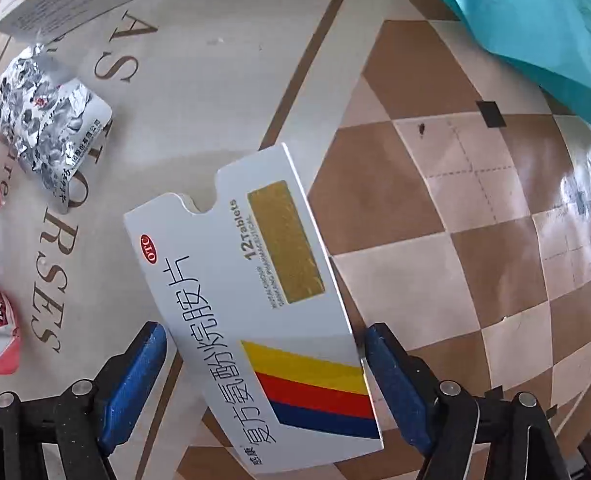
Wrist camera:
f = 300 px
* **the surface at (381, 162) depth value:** 128 mm.
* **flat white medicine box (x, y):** (262, 319)
